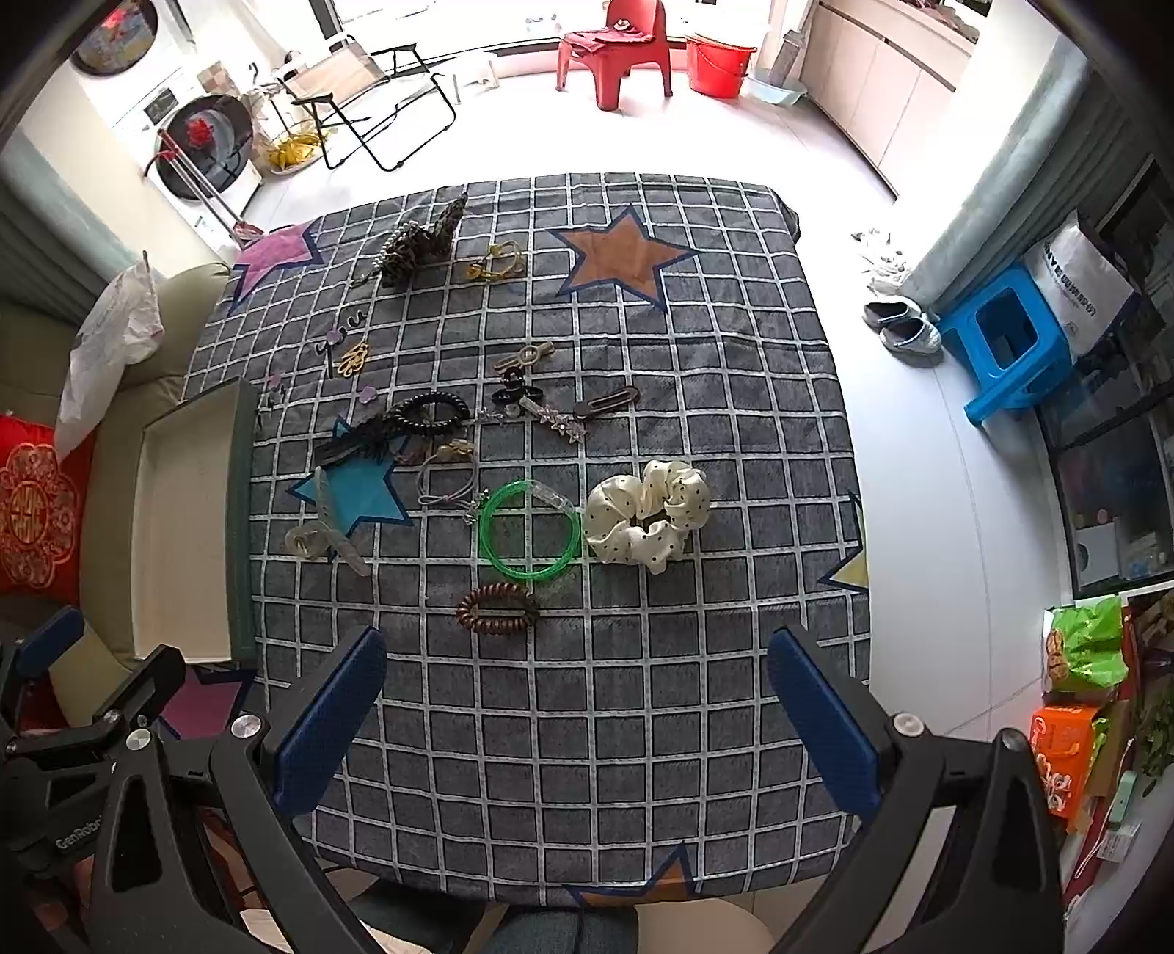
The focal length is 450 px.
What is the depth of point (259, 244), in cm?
47.4
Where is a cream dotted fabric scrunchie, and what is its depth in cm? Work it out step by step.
Location: (650, 514)
Edges: (587, 500), (703, 525)
Apparent size = √((703 - 587)² + (525 - 500)²) = 119 px
True size ≈ 8.6 cm
Distance from the camera = focal length × true size / apparent size = 450 × 8.6 / 119 = 32.5 cm
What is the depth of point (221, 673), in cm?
32.7
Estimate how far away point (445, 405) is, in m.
0.380
